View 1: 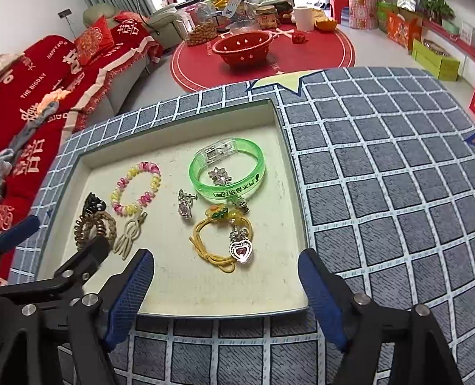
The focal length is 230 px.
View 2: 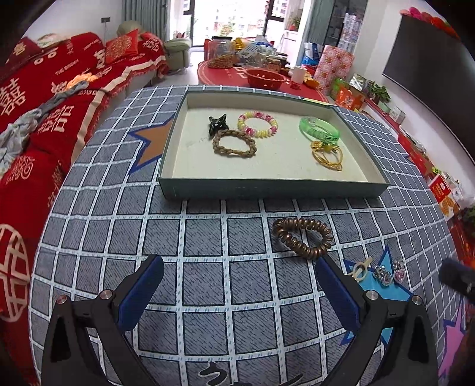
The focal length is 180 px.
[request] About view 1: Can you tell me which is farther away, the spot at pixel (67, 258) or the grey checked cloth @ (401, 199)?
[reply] The spot at pixel (67, 258), it's more distant.
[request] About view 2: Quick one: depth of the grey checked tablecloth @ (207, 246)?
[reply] The grey checked tablecloth @ (207, 246) sits about 0.156 m away.
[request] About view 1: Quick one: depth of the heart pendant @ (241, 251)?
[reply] The depth is 0.179 m.
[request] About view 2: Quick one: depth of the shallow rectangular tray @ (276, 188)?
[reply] Its depth is about 0.177 m.
